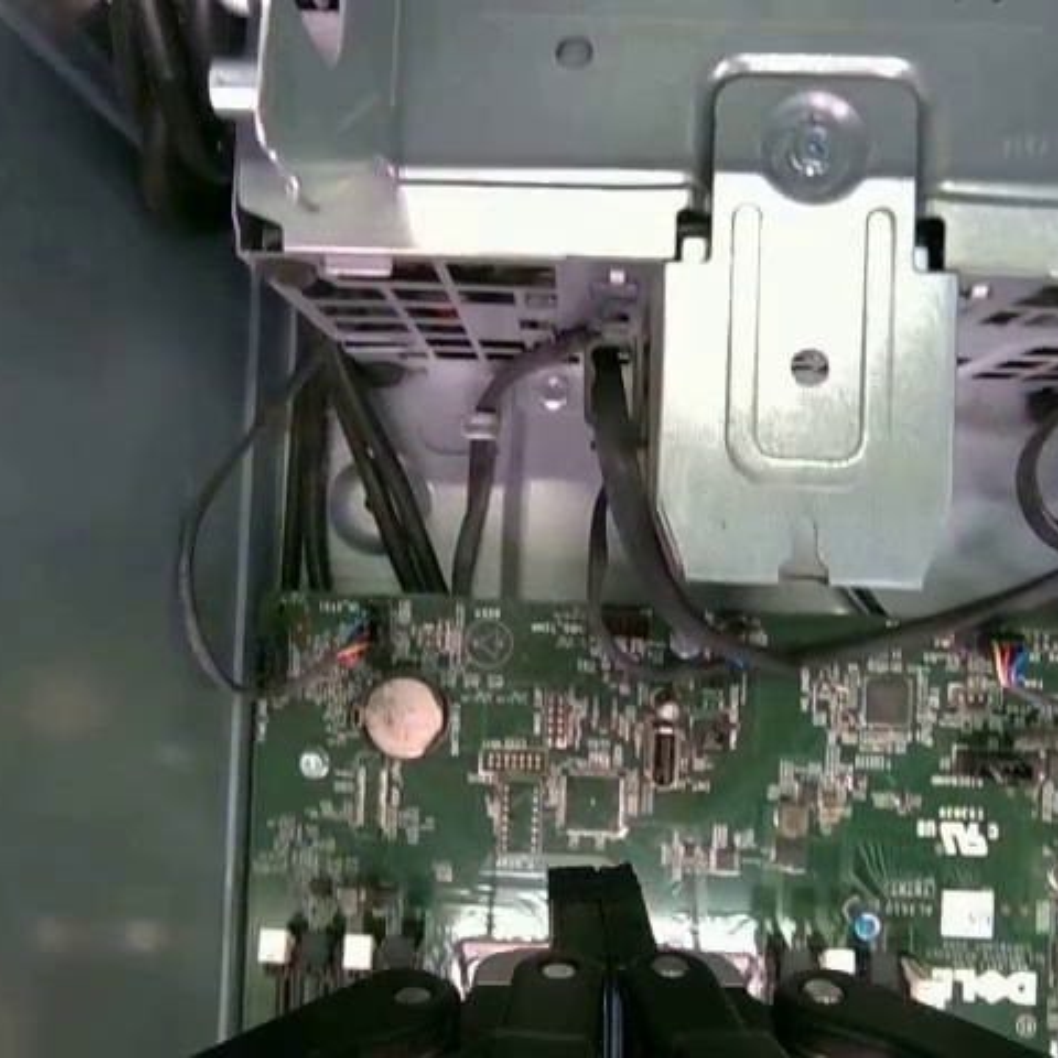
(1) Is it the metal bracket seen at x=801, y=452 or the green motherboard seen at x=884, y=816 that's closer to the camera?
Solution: That's the metal bracket.
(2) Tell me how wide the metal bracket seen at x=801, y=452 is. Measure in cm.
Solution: Best guess: 4.7 centimeters.
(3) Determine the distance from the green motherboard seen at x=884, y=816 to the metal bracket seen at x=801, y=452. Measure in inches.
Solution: About 4.9 inches, straight-line.
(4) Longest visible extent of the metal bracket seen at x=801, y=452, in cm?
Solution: Approximately 8.6 centimeters.
